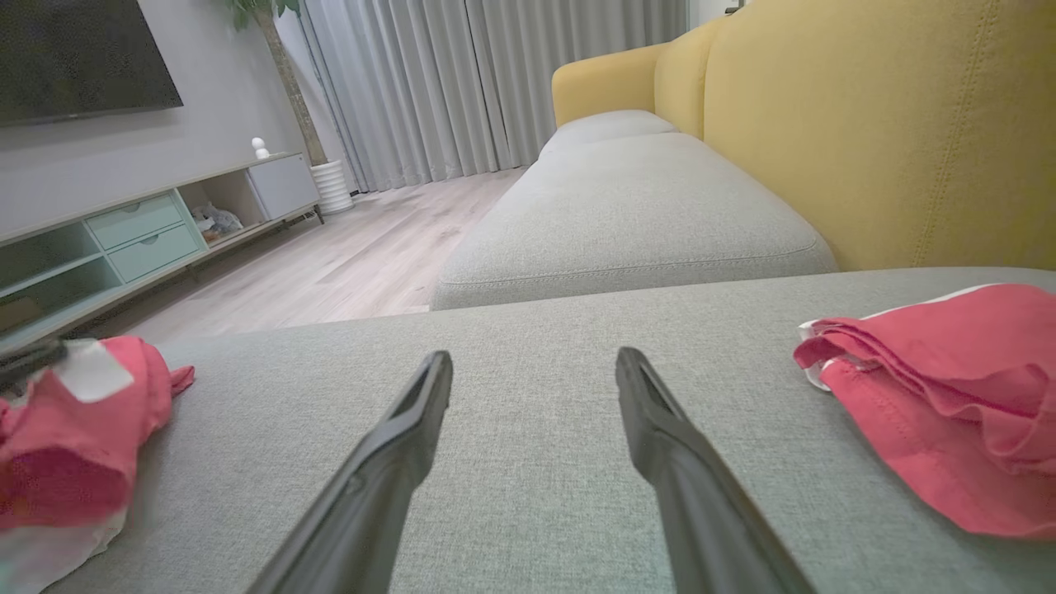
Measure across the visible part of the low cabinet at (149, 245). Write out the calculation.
Physical size ≈ 36.4 cm
Opposite edges: (134, 197), (161, 279)
Size in the image = √((161 − 134)² + (279 − 197)²) = 86 px
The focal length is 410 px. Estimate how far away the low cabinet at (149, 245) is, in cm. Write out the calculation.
Depth = focal length × physical size / size in the image = 410 × 36.4 / 86 = 173.5 cm
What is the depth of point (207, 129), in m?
2.36
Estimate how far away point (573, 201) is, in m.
0.70
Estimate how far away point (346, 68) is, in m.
3.21
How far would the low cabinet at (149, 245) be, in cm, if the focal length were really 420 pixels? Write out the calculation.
Depth = focal length × physical size / size in the image = 420 × 36.4 / 86 = 177.8 cm
